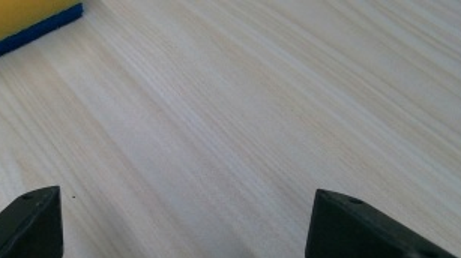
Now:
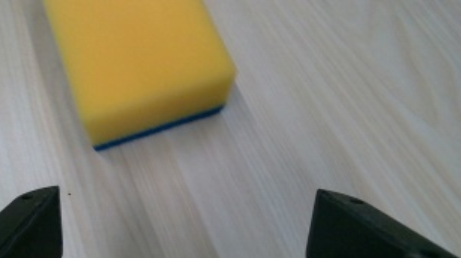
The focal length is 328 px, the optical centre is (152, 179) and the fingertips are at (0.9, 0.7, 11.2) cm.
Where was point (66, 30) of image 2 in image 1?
out of view
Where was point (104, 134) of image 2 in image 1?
out of view
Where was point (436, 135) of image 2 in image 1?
out of view
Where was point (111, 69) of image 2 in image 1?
out of view
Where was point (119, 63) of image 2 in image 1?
out of view
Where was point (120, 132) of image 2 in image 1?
out of view
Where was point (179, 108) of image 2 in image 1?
[33, 4]
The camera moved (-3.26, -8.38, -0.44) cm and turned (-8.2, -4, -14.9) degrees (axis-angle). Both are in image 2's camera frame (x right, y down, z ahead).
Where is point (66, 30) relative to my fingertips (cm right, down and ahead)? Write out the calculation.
Same point in image 1: out of view, so can't triangulate
Estimated depth ≈ 14.2 cm
Right of the camera = (x − centre x) × depth ÷ focal length = (66 − 152) × 14.2 ÷ 328 = -3.7 cm
Down from the camera = (y − centre y) × depth ÷ focal length = (30 − 179) × 14.2 ÷ 328 = -6.5 cm
Offset = (right, down, depth) − fingertips = (-3.7, -6.5, 14.2) − (0.9, 0.7, 11.2) = (-4.6, -7.2, 3.0) cm
If I closed now, would that point be between the fingertips? no
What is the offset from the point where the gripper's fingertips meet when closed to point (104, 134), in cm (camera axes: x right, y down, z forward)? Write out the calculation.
Same point in image 1: out of view, so can't triangulate
Estimated depth ≈ 14.8 cm
Right of the camera = (x − centre x) × depth ÷ focal length = (104 − 152) × 14.8 ÷ 328 = -2.2 cm
Down from the camera = (y − centre y) × depth ÷ focal length = (134 − 179) × 14.8 ÷ 328 = -2.0 cm
Offset = (right, down, depth) − fingertips = (-2.2, -2.0, 14.8) − (0.9, 0.7, 11.2) = (-3.1, -2.7, 3.6) cm
If I closed now, would that point be between the fingertips? no
